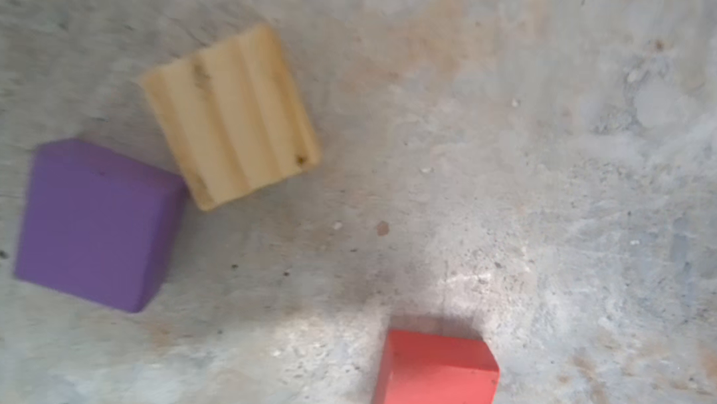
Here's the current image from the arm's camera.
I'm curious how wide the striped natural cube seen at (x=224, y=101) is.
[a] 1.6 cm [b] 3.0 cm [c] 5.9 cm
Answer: [b]
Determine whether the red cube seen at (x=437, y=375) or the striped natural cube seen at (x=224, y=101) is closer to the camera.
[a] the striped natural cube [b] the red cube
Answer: [a]
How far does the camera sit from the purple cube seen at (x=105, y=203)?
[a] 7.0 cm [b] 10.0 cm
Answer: [b]
